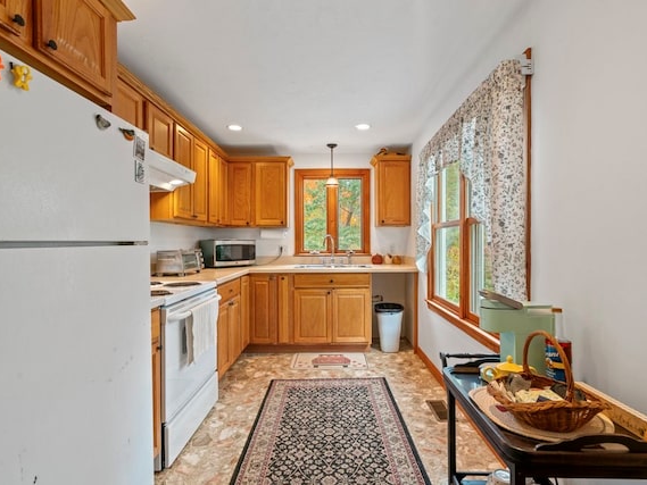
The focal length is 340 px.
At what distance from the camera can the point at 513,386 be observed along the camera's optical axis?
1.03m

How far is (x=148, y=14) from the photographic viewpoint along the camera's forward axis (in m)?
1.68

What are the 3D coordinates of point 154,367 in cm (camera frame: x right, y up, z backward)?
(-86, -63, -172)

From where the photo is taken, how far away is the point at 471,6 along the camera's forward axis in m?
1.58

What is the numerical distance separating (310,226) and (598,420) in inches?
142

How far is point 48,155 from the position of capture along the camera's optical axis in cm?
85

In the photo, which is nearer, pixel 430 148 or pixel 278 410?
pixel 278 410

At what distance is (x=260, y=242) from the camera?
4293 millimetres

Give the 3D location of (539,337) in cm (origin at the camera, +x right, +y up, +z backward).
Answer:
(79, -35, -120)

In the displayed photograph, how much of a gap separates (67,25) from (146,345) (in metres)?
1.16

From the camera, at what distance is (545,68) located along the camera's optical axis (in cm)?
142

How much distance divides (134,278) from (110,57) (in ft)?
3.00

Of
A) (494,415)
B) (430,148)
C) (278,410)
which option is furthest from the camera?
(430,148)

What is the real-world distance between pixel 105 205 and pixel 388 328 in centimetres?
309

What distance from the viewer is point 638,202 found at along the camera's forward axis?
971 millimetres

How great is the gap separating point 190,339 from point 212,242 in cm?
188

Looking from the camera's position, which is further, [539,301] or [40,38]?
[539,301]

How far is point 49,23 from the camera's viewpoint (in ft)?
3.54

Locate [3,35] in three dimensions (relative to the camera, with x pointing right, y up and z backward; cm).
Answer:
(-89, 58, -96)

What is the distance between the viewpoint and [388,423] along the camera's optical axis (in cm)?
219

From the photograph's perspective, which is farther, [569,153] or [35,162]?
[569,153]

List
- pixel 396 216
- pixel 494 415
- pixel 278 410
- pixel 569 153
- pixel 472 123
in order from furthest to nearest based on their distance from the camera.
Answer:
pixel 396 216, pixel 278 410, pixel 472 123, pixel 569 153, pixel 494 415

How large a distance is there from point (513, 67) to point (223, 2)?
4.57 ft
